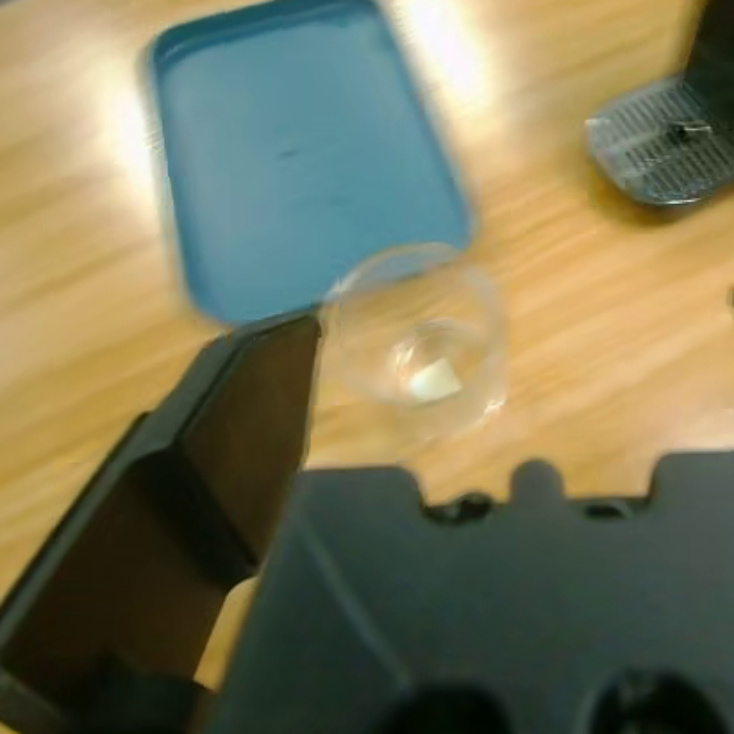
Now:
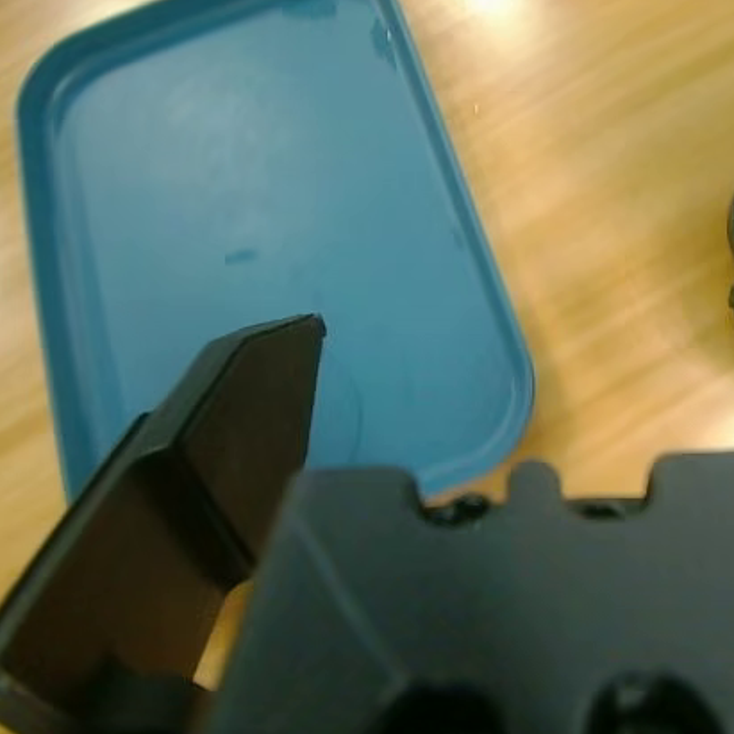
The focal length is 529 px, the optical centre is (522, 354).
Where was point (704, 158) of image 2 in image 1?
[575, 116]
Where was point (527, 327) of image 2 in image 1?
[465, 204]
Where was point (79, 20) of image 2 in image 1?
[175, 21]
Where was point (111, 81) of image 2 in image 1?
[198, 58]
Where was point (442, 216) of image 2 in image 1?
[414, 142]
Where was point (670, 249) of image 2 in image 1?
[553, 164]
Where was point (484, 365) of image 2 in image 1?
[438, 223]
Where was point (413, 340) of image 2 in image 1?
[393, 209]
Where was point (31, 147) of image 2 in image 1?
[142, 91]
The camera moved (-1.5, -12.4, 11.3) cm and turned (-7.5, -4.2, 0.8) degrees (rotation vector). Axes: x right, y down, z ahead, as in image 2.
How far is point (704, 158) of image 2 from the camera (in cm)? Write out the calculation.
Match in image 1: (575, 116)
Lens distortion: small
Without the rotation = (575, 116) rotated by (7.5, 4.2, -0.8) degrees = (616, 23)
Shift in y = 23 - 158 = -135 px
Pixels from centre = 23 - 354 = -331 px
Depth = (focal length * move down - pixels from centre * move ahead) / shift = (529 * (-12.4) - (-331) * 11.3) / (-135) = (-6559.6 - (-3740.3)) / (-135) = -2819.3 / (-135) = 20.9 cm
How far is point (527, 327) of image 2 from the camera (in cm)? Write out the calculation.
Match in image 1: (465, 204)
Lens distortion: small
Without the rotation = (465, 204) rotated by (7.5, 4.2, -0.8) degrees = (500, 127)
Shift in y = 127 - 327 = -200 px
Pixels from centre = 127 - 354 = -227 px
Depth = (focal length * move down - pixels from centre * move ahead) / shift = (529 * (-12.4) - (-227) * 11.3) / (-200) = (-6559.6 - (-2565.1)) / (-200) = -3994.5 / (-200) = 20.0 cm
